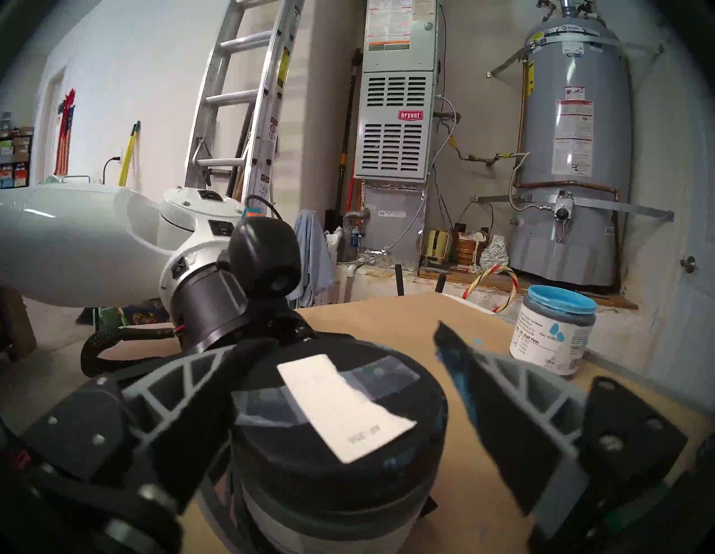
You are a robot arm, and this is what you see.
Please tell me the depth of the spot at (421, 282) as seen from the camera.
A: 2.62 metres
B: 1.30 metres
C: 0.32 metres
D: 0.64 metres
B
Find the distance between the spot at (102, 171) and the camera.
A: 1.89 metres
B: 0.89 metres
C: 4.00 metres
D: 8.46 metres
A
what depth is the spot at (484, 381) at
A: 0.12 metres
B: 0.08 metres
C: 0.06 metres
B
